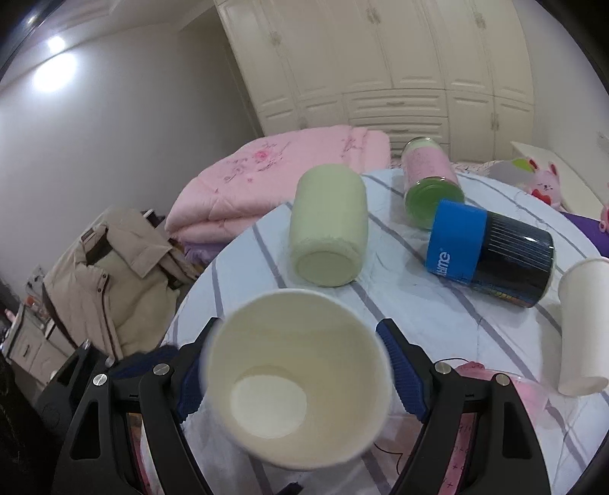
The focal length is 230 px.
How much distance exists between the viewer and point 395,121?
1436mm

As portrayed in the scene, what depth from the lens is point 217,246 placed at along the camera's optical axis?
985mm

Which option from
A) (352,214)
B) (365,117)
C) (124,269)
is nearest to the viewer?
(352,214)

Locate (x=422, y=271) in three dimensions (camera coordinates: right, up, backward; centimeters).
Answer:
(10.8, -1.0, -18.9)

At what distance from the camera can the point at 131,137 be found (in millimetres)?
1597

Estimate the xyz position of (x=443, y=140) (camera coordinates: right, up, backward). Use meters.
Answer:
(1.076, 0.907, -1.365)

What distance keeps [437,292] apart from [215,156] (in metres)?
3.053

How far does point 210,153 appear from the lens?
8.369 ft

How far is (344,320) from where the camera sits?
9.8cm

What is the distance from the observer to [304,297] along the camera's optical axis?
9.9 centimetres

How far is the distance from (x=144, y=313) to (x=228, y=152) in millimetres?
2777

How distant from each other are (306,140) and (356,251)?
1.161 metres

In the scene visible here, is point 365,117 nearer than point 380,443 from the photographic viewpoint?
No

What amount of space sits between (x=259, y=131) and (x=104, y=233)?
128.19 inches

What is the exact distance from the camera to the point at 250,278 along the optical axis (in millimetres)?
245

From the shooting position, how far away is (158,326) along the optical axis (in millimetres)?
626

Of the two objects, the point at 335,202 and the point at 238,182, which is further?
the point at 238,182

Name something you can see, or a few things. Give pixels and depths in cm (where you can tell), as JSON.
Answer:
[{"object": "pink quilt", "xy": [281, 171], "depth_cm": 87.5}, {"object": "round striped table", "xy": [399, 304], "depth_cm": 17.5}, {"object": "green lid", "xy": [430, 182], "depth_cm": 18.8}, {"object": "white paper cup", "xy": [296, 381]}, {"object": "blue-and-black can", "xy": [491, 259], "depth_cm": 12.5}, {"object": "pink lid", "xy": [533, 396]}]
